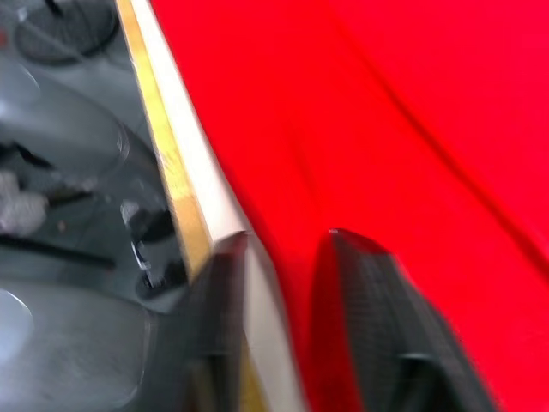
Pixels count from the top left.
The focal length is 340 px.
Query: What is the distance between the camera and pixel (x=506, y=174)?
Result: 11.3 cm.
Query: Pixel (x=340, y=115) closer than 9 cm to the lens? Yes or no?
Result: No.
Query: Which lies at a shorter distance from the camera: pixel (x=171, y=72) or pixel (x=304, y=324)?
Result: Pixel (x=304, y=324).
Query: From where this photo was taken, how far away is pixel (x=354, y=51)?
Result: 14.6 cm.
Query: Distance of pixel (x=140, y=67) relative to pixel (x=506, y=174)?
Result: 15.6 cm.
Query: How far back from pixel (x=320, y=244) is pixel (x=140, y=67) along the optical axis?
Result: 5.3 cm.
